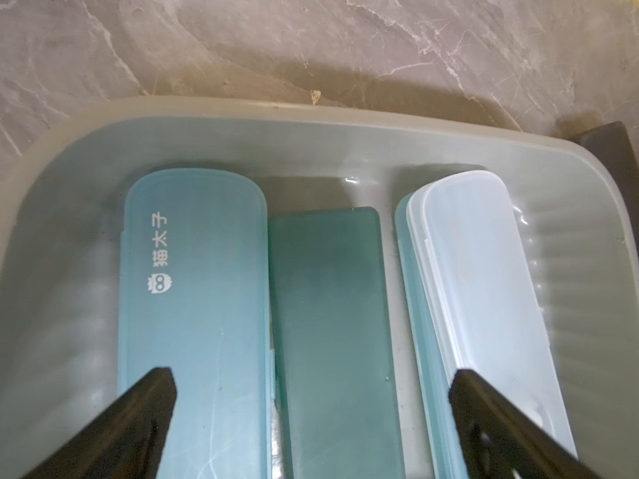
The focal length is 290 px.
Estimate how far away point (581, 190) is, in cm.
20.8
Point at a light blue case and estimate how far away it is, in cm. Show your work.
Location: (195, 290)
Endpoints: (118, 329), (268, 329)
Size in the image = 268 - 118 = 150 px
Physical size ~ 7.5 cm
Depth = focal length * physical size / size in the image = 290 * 7.5 / 150 = 14.5 cm
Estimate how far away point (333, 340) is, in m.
0.170
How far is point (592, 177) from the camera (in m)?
0.199
